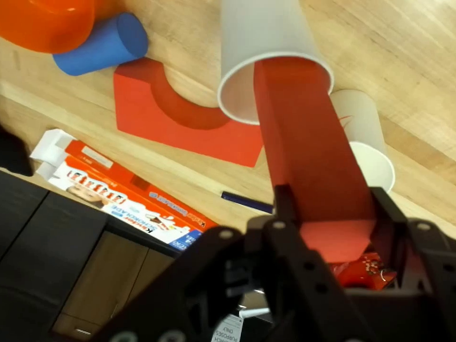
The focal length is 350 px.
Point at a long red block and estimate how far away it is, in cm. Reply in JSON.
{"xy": [310, 142], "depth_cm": 17.6}
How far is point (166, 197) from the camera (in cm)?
49.9
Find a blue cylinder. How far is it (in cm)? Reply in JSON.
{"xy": [101, 44], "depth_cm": 28.9}
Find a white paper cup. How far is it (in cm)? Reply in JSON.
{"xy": [268, 28], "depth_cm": 22.2}
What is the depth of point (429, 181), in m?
0.408
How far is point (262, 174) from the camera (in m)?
0.440
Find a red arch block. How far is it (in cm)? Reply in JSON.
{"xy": [187, 124], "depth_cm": 34.8}
